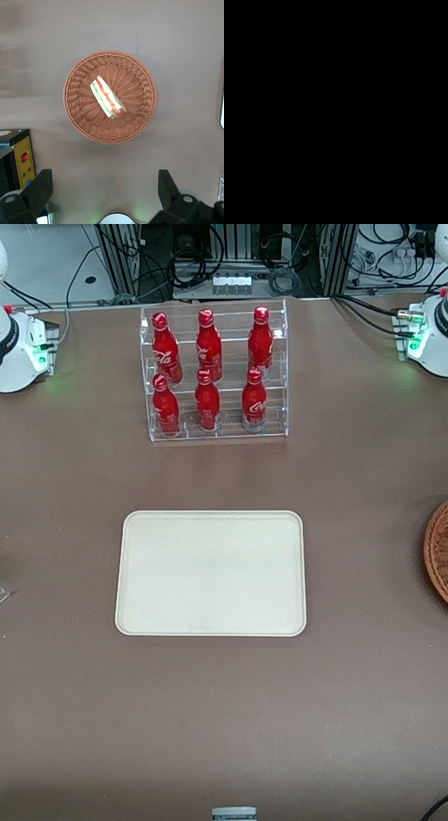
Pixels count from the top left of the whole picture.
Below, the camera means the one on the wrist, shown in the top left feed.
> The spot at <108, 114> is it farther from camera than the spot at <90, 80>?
no
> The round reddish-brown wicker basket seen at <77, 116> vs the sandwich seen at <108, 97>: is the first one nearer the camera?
no
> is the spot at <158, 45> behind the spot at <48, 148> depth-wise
no
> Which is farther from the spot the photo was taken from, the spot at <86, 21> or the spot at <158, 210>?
My answer is the spot at <158, 210>.
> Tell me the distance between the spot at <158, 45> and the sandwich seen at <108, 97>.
Best guess: 23.8 centimetres.
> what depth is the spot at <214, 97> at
Somewhere near 59.4 centimetres.
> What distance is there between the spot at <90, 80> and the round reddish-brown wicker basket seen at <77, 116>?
roughly 12.7 centimetres
